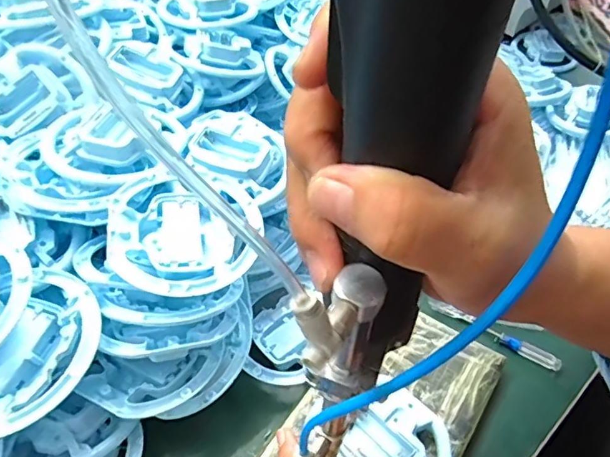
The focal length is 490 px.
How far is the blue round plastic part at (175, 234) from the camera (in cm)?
34.5
